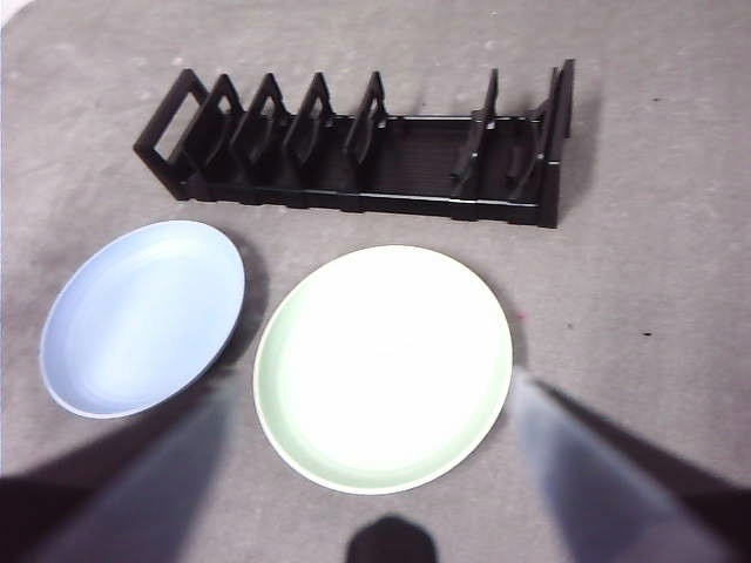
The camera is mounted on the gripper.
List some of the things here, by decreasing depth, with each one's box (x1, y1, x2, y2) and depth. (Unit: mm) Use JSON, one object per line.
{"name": "light blue plate", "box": [40, 221, 245, 419], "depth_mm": 502}
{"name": "black dish rack", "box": [134, 60, 574, 228], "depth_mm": 491}
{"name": "light green plate", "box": [253, 246, 512, 494], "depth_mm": 419}

